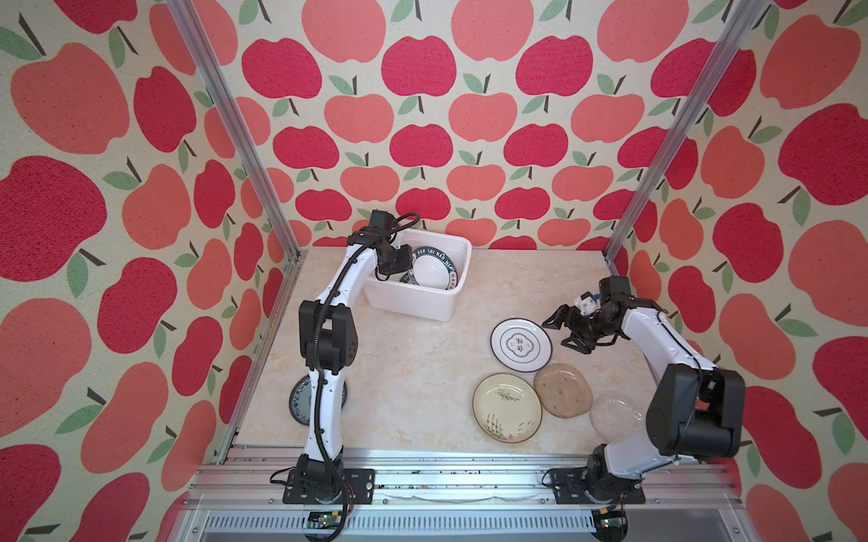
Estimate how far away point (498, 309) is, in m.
1.09
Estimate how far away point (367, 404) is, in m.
0.89
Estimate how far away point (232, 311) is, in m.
0.90
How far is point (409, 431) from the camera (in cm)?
83.7
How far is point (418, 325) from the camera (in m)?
1.03
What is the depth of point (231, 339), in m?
0.89
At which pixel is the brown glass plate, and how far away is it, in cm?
(561, 389), 90.8 cm
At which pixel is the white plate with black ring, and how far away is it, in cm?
(522, 345), 98.5 cm
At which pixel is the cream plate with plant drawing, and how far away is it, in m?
(506, 407), 0.859 m
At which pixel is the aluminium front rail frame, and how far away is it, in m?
(422, 493), 0.749 m
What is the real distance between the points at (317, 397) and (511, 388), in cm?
51.2
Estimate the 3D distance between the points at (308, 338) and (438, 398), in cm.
43.2
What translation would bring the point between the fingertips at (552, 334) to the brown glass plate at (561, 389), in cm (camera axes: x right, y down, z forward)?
3.2, 15.4, 1.8
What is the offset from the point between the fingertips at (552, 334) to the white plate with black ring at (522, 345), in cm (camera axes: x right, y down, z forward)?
-5.5, 4.7, 9.5
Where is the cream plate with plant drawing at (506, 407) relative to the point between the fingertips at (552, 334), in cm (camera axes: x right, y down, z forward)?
-12.9, 18.5, -3.1
